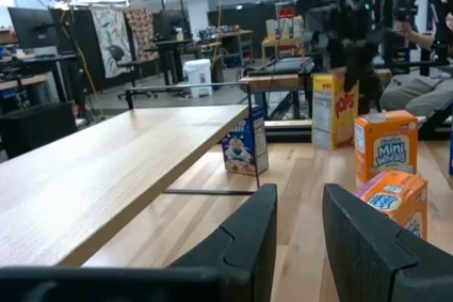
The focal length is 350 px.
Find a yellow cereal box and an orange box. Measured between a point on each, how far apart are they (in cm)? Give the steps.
Yellow cereal box: pixel (335, 101), depth: about 56.7 cm
Orange box: pixel (387, 130), depth: about 45.2 cm
Gap across the image: about 6.9 cm
Depth gap = 56.7 - 45.2 = 11.5 cm
Straight-line distance = sqrt(gap across the image^2 + depth gap^2) = sqrt(6.9^2 + 11.5^2) = 13.4 cm
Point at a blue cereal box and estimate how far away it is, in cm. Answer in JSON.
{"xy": [244, 155], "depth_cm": 61.4}
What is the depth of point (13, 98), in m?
3.47
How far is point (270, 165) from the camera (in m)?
0.67
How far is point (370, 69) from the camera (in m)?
0.67
